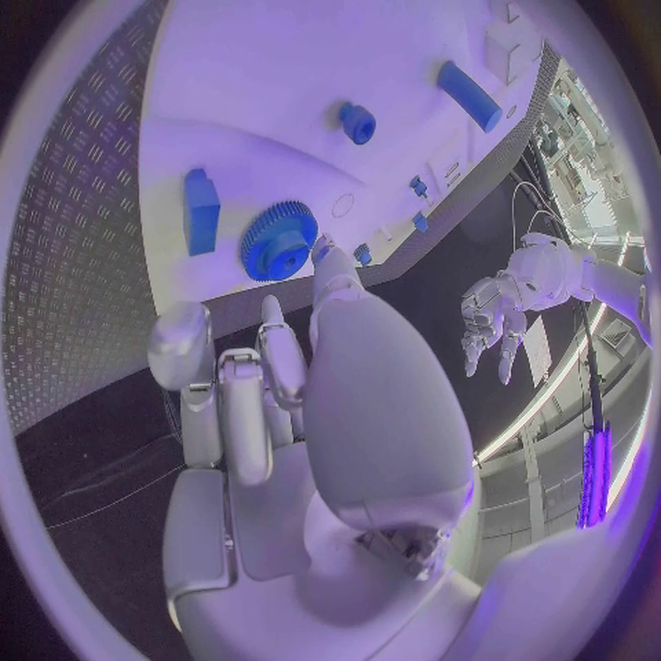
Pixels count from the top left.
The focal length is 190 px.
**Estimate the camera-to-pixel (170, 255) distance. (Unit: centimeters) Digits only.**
8.3

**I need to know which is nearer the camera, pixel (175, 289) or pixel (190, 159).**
pixel (190, 159)

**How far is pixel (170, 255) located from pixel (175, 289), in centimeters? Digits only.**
3.0

